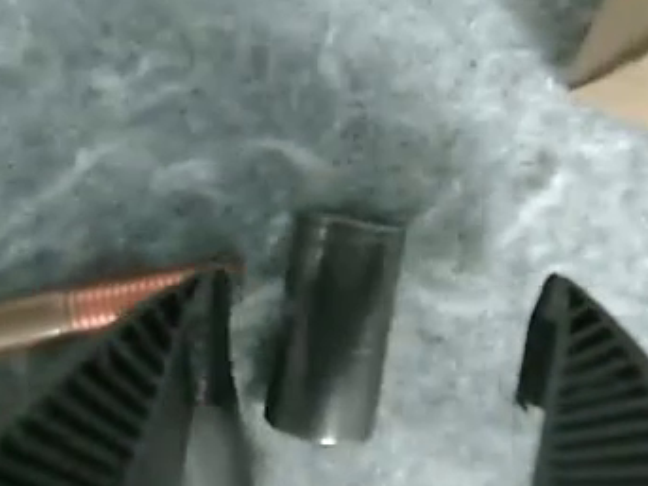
> How far does the sleeve extend at its longest?
Around 1.3 inches long.
> How broad is the sleeve?
About 0.7 inches across.
> distance from camera to the sleeve?
Roughly 5.1 inches from the viewpoint.
